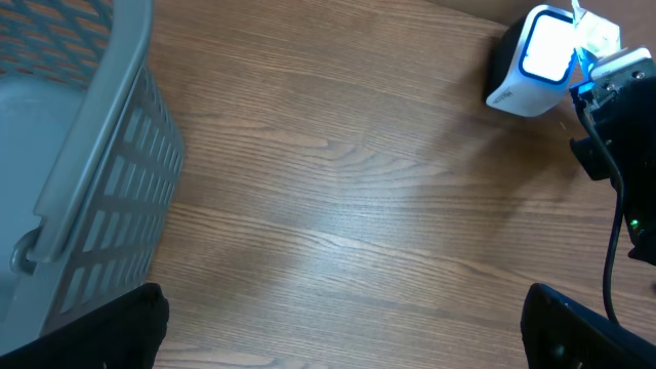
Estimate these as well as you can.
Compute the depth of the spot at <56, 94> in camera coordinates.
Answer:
391 mm.
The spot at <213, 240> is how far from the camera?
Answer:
417 mm.
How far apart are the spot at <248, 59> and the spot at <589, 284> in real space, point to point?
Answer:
588 mm.
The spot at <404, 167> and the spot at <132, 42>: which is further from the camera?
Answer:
The spot at <404, 167>.
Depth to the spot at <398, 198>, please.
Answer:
459 mm.
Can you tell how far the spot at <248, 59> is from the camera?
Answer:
456 mm.
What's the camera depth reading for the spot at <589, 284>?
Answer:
484 mm.
